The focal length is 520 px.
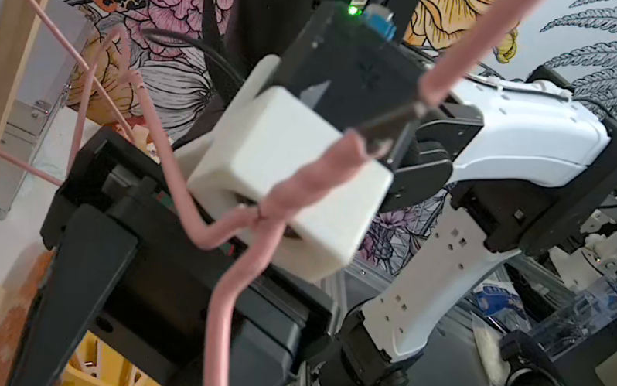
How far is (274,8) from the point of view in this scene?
7.33 inches

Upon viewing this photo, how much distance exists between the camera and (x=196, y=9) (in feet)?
2.50

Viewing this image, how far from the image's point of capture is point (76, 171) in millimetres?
167

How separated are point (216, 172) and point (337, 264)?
31mm

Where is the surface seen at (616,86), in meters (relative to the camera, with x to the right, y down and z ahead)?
(0.446, -0.154, 0.853)

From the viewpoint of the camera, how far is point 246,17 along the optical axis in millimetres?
195

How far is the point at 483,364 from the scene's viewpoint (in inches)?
40.21

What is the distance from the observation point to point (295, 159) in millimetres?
109

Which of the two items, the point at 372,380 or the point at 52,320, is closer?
the point at 52,320

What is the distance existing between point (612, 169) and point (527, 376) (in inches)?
24.65

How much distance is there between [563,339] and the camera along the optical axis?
1157mm

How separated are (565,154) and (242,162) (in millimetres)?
384

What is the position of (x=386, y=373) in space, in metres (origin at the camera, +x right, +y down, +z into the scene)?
(0.082, 0.192, 0.647)

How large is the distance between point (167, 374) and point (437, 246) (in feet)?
1.34

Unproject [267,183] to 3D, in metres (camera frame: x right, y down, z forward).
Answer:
(-0.009, -0.002, 0.108)

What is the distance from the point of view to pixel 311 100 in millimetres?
117

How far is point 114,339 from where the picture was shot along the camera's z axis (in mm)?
184

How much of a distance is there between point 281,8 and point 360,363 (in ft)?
1.75

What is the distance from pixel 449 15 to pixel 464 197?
0.37 metres
